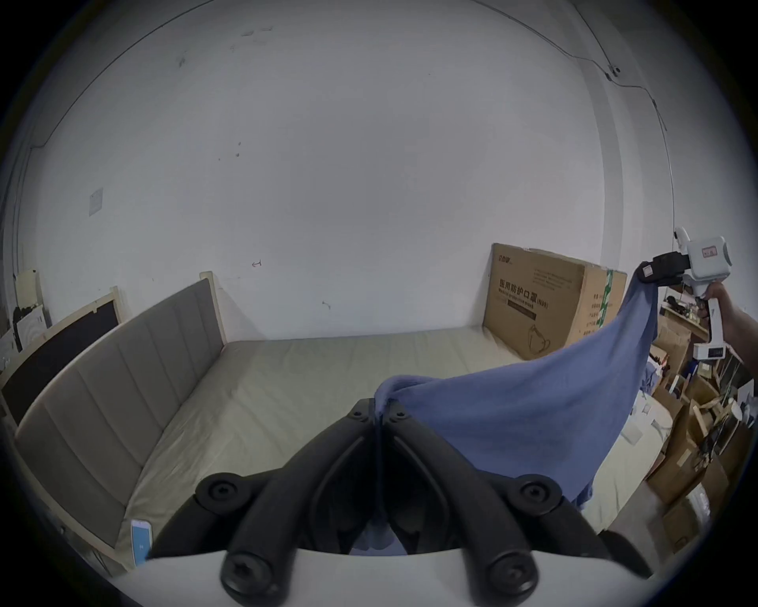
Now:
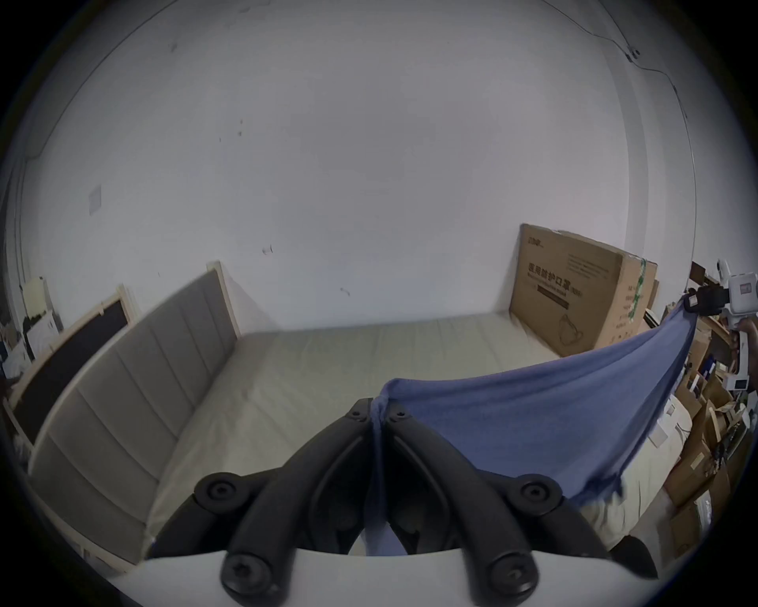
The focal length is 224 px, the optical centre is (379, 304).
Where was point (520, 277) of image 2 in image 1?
[491, 293]
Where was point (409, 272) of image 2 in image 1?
[385, 287]
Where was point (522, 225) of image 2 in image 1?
[494, 245]
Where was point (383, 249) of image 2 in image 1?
[362, 266]
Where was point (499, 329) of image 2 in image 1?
[471, 341]
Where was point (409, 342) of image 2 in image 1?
[384, 351]
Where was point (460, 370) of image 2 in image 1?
[431, 376]
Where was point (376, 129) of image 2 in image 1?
[359, 156]
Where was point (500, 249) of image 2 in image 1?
[472, 267]
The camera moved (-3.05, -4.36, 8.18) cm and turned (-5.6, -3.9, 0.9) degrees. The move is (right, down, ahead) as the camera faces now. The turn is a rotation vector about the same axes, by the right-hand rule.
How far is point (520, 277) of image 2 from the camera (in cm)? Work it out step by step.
In image 1: (491, 293)
Lens distortion: too large to triangulate
Depth by eye: about 107.0 cm
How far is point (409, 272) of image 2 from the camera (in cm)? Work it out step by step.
In image 1: (385, 287)
Lens distortion: small
With the camera's turn undone = (385, 287) rotated by (5.6, 3.9, -0.9) degrees = (400, 264)
Parallax in x = 400 - 409 = -9 px, too small to triangulate
Depth by eye: about 102.5 cm
